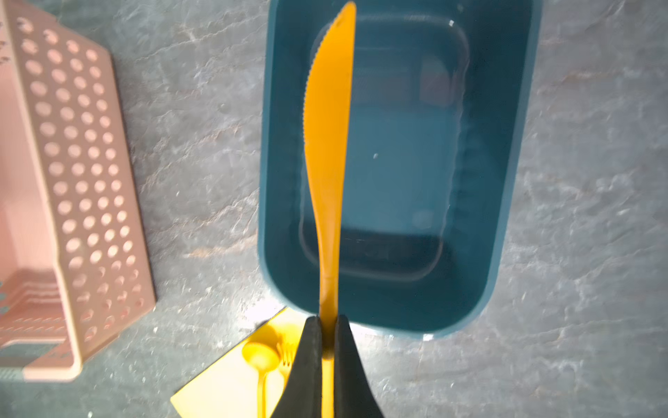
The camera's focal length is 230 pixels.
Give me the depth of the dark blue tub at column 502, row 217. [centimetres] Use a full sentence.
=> Measured from the camera, the dark blue tub at column 502, row 217 is 14.6 cm away.
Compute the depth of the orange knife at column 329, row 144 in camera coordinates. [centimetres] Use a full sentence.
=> From the lens, the orange knife at column 329, row 144 is about 7.2 cm away.
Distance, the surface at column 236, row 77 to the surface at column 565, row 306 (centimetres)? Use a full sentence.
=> Measured point to point, the surface at column 236, row 77 and the surface at column 565, row 306 are 36.5 cm apart.
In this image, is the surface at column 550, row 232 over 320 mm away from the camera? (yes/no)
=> No.
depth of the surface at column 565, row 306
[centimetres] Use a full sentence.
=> The surface at column 565, row 306 has a depth from the camera of 20.9 cm.
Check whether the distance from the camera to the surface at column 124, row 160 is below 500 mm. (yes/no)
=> Yes.
